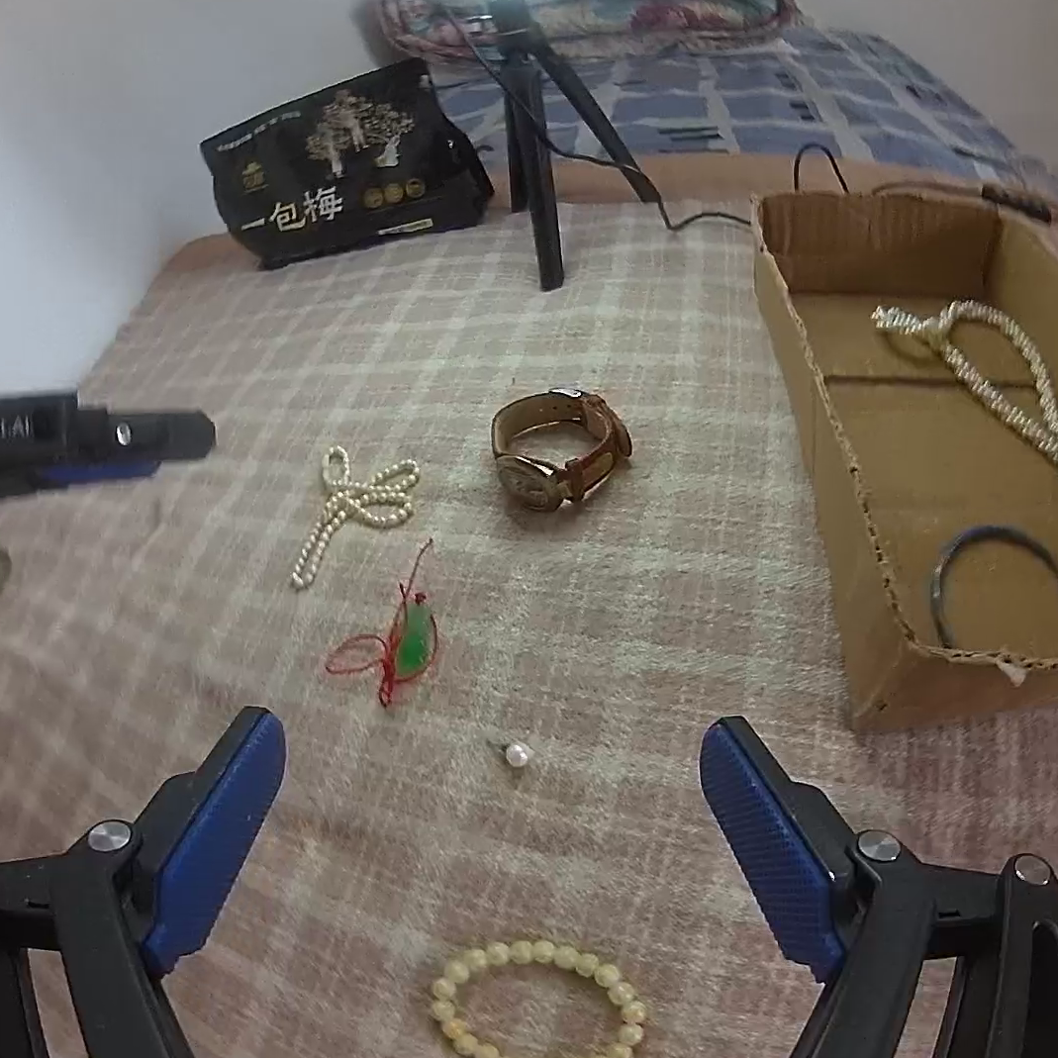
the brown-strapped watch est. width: 0.059 m
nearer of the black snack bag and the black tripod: The black tripod
